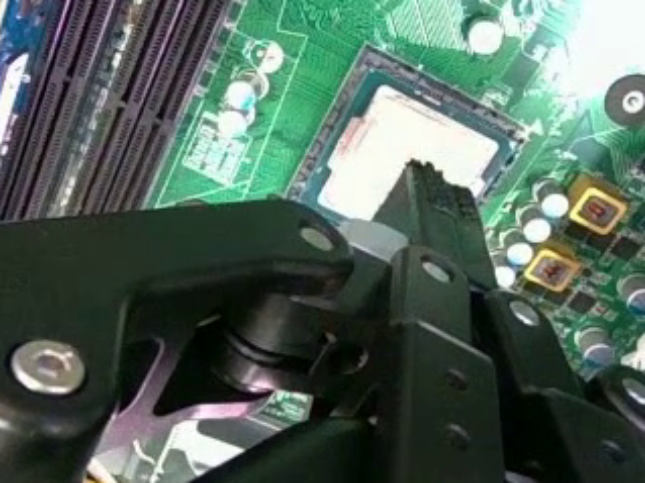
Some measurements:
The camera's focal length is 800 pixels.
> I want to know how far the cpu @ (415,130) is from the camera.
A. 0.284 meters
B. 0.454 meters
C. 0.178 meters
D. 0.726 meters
C. 0.178 meters
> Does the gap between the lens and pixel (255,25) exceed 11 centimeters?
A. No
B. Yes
B. Yes
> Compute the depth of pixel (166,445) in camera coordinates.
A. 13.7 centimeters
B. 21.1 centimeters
B. 21.1 centimeters
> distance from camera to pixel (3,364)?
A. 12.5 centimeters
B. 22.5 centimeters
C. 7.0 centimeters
C. 7.0 centimeters
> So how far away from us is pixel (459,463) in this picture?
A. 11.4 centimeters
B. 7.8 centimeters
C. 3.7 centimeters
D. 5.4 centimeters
B. 7.8 centimeters
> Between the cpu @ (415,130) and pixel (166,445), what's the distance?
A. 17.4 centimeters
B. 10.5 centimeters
B. 10.5 centimeters
